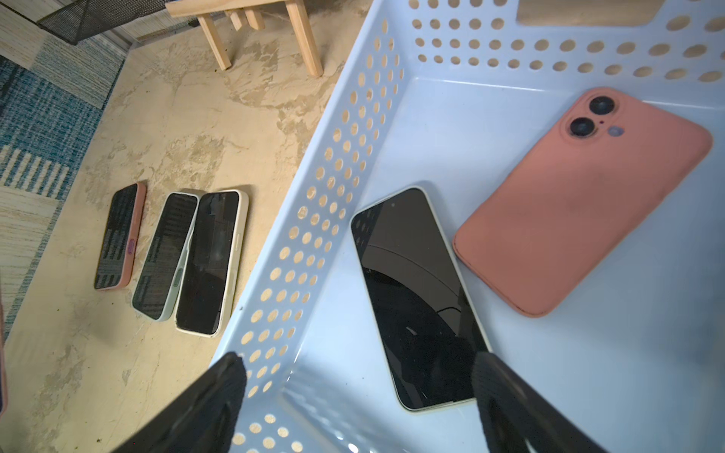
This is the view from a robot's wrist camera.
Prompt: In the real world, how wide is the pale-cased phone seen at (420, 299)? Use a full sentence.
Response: The physical width of the pale-cased phone seen at (420, 299) comes out to 70 millimetres.

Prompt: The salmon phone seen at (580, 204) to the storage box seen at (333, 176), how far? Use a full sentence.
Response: The 3D distance between the salmon phone seen at (580, 204) and the storage box seen at (333, 176) comes to 172 millimetres.

